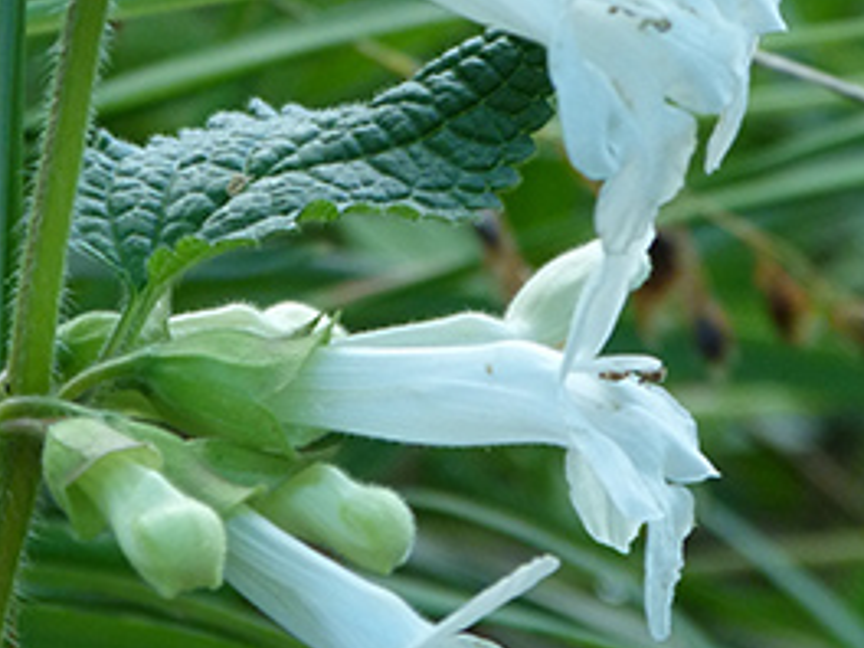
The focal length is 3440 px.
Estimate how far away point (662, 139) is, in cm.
22.6
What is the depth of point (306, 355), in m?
0.250
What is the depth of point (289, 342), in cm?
25.0
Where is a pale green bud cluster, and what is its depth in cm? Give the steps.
Pixel: (207, 450)
Edge pixels: (63, 364), (414, 522)
Size in pixels = √((414 - 63)² + (522 - 364)²) = 385 px
Real size ≈ 2.7 cm
Distance = focal length × real size / size in pixels = 3440 × 2.7 / 385 = 24.1 cm
